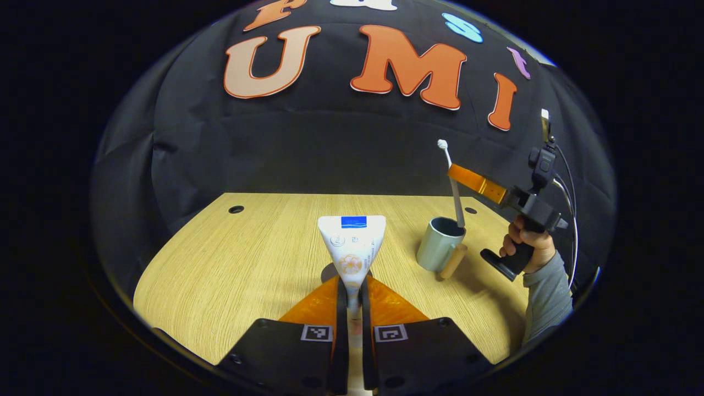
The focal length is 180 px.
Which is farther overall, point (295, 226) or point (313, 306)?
point (295, 226)

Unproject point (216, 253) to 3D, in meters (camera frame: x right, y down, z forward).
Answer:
(-0.299, 0.131, 0.285)

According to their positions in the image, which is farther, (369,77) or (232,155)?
(232,155)

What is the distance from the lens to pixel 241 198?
1.819ft

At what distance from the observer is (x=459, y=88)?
1.529ft

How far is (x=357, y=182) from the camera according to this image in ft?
2.314

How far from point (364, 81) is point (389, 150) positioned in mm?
315

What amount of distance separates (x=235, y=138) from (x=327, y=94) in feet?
1.297

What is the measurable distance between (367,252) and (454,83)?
0.773 m

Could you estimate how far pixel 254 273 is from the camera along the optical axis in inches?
10.37

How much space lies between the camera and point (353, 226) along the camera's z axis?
118 mm

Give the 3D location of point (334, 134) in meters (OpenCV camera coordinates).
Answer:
(-0.064, -0.272, 0.586)

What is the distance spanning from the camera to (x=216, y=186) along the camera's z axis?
629mm

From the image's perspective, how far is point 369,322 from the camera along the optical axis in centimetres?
7.5

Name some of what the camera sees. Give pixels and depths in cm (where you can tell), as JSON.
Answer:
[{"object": "white toothpaste tube", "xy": [352, 245], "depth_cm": 11.5}, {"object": "white toothbrush", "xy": [454, 186], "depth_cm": 26.4}, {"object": "pale green cup", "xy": [438, 244], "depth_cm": 28.0}, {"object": "dark round coaster", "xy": [329, 270], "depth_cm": 30.0}, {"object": "grey sleeve", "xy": [545, 294]}, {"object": "wooden desktop", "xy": [231, 263], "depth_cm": 27.1}]

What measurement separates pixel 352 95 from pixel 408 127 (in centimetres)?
24.7

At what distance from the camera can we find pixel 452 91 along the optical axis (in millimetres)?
479

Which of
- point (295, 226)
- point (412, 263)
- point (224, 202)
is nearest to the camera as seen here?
point (412, 263)
